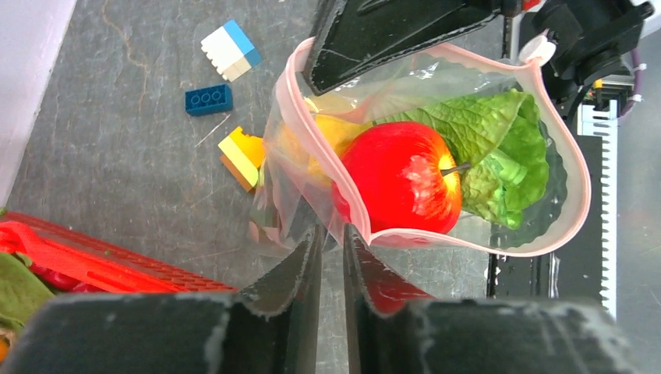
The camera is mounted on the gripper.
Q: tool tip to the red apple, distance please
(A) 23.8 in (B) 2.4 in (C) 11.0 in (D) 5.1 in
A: (B)
